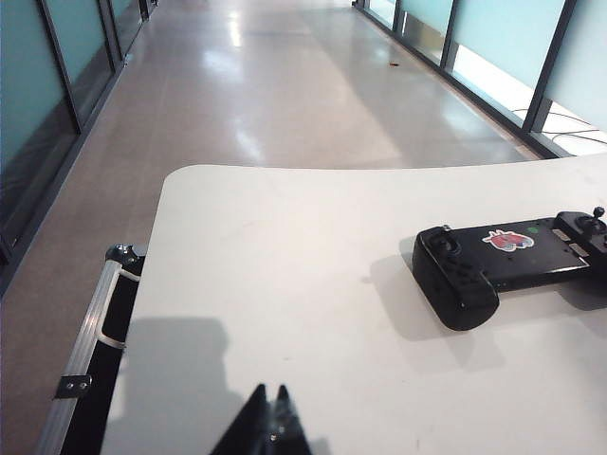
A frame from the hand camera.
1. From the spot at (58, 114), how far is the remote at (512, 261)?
2.13 m
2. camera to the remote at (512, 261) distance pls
0.42 m
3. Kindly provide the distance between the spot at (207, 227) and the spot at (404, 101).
2.61 m
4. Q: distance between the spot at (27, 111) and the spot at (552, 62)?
2.38 m
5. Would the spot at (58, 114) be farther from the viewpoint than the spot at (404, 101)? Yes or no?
no
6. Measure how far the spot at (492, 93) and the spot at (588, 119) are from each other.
0.92 m
